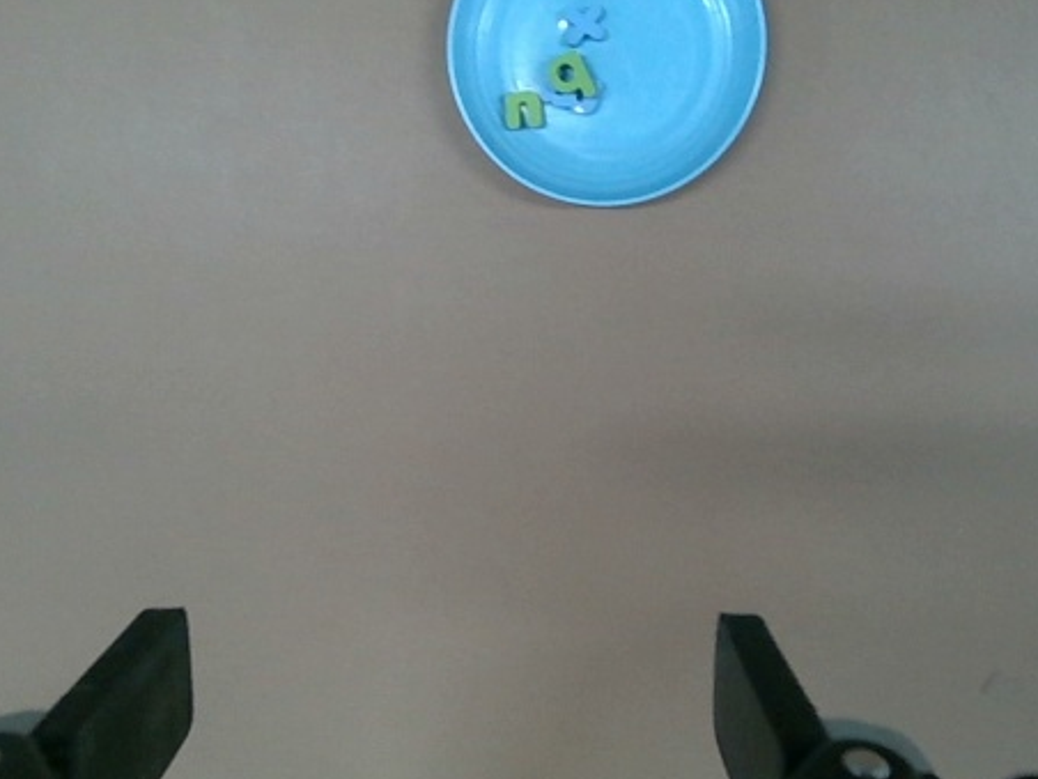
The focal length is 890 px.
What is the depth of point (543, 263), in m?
0.602
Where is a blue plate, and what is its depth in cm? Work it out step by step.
Position in the image: (605, 17)
Edge pixels: (448, 44), (765, 44)
Apparent span = 765 - 448 = 317 px
Actual span ~ 20.0 cm
Distance from the camera = focal length * actual span / apparent span = 890 * 20.0 / 317 = 56.2 cm
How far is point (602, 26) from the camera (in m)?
0.576
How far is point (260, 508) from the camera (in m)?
0.634
